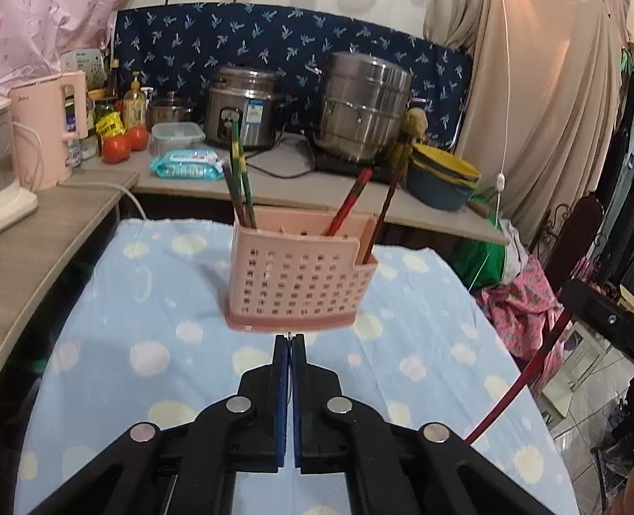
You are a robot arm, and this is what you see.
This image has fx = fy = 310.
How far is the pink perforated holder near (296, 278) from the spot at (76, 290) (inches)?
They're about 13.2 inches apart.
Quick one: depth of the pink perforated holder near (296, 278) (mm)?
It's about 361 millimetres away.
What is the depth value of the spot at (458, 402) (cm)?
Its depth is about 35.9 centimetres.
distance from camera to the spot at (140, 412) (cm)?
The depth is 25.0 centimetres.
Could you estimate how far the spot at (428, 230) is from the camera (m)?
Estimated at 0.923 metres.
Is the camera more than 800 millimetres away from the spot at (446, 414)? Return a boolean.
false
